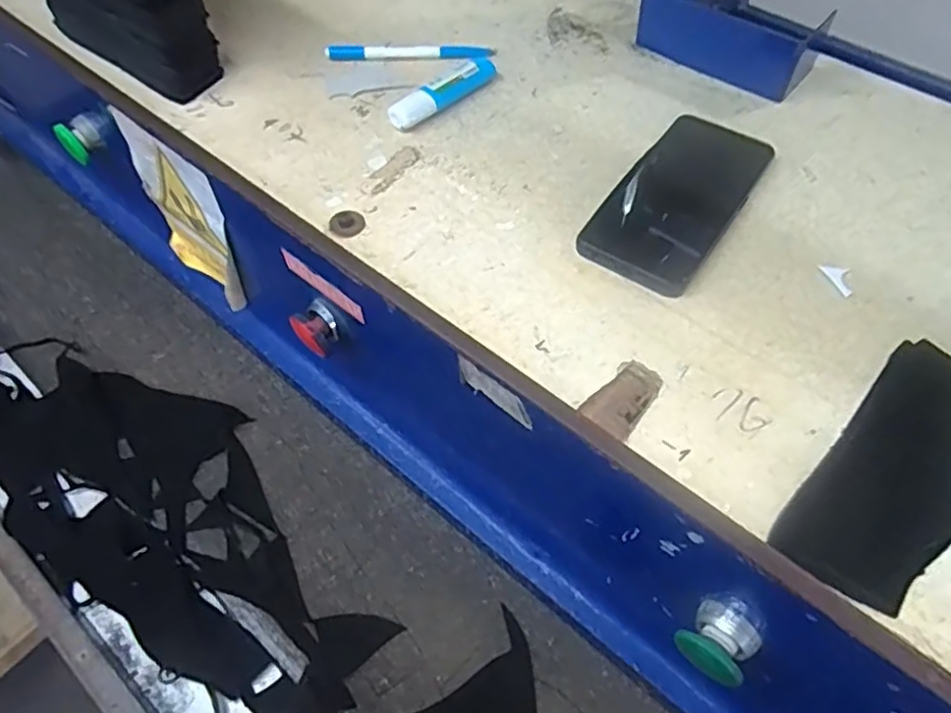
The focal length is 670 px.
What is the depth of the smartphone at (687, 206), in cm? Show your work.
Edge pixels: (726, 127), (623, 277)
Physical size across the line of sight ≈ 12.4 cm
Size in the image = √((726 − 623)² + (277 − 127)²) = 182 px
Distance = focal length × physical size ÷ size in the image = 670 × 12.4 ÷ 182 = 45.6 cm
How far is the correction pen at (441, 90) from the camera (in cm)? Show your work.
Edge pixels: (390, 122), (493, 63)
Physical size across the line of sight ≈ 9.2 cm
Size in the image = √((493 − 390)² + (122 − 63)²) = 119 px
Distance = focal length × physical size ÷ size in the image = 670 × 9.2 ÷ 119 = 51.8 cm
